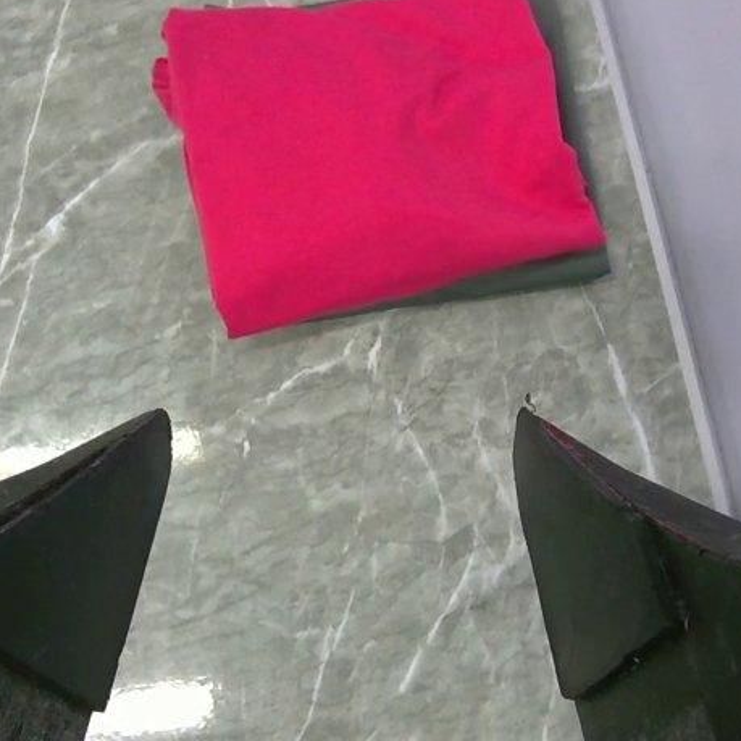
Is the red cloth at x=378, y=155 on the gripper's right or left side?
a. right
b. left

a. right

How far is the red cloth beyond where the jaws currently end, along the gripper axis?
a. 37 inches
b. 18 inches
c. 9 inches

c. 9 inches

